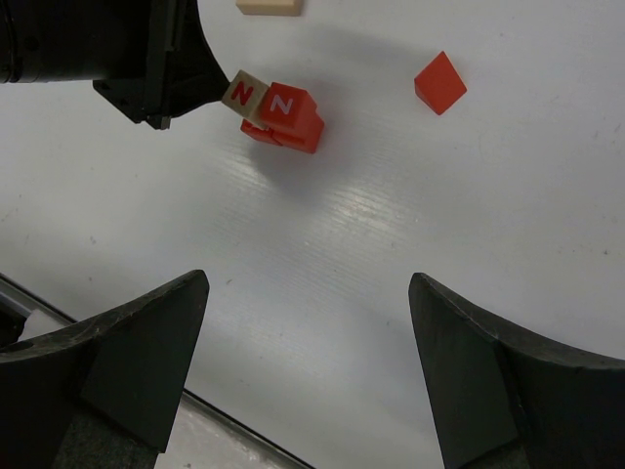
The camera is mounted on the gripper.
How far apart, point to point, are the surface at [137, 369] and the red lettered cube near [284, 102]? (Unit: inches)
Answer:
8.8 inches.
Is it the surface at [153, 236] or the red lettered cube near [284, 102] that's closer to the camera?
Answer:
The red lettered cube near [284, 102].
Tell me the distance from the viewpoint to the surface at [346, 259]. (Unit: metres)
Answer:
0.319 metres.
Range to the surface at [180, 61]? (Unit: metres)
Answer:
0.242 metres.
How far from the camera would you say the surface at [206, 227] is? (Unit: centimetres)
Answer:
35.7 centimetres.
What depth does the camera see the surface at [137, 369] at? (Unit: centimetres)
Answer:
9.5 centimetres.
